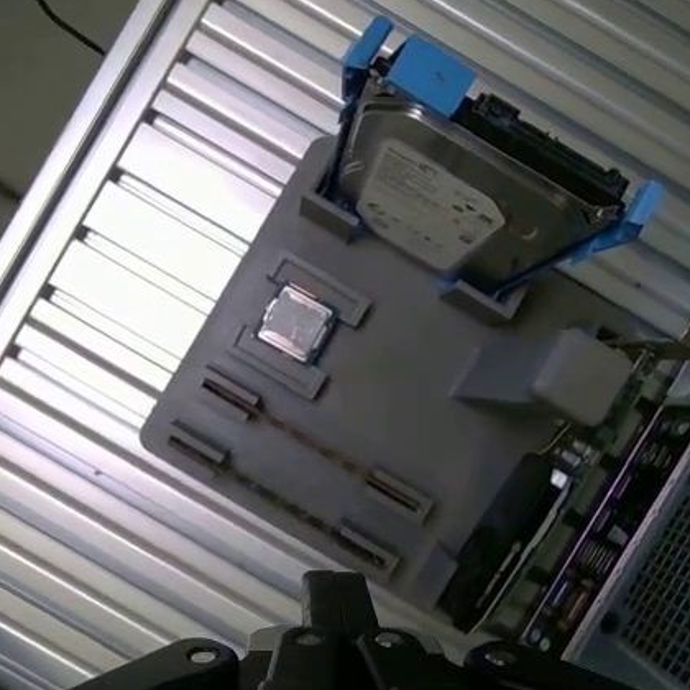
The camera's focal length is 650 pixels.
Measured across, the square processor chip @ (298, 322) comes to 4 cm.
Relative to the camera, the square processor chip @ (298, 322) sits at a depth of 36 cm.
